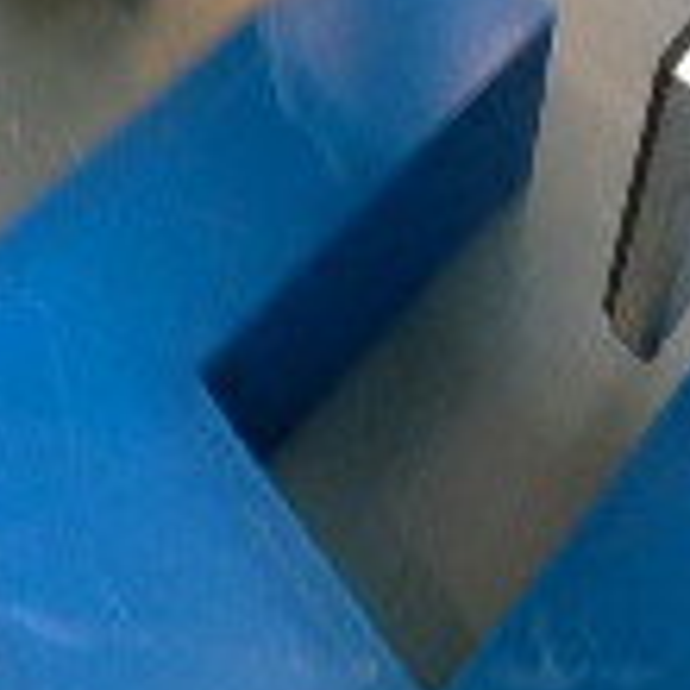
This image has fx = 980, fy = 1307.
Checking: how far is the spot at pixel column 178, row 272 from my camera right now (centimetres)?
About 12.2 centimetres
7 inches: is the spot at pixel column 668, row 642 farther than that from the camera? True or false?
False
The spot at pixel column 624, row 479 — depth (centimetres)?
About 11.0 centimetres
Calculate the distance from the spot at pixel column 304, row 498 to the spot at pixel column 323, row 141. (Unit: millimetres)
About 40 millimetres
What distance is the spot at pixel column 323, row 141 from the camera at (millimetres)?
About 129 millimetres
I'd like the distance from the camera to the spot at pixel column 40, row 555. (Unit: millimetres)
About 109 millimetres
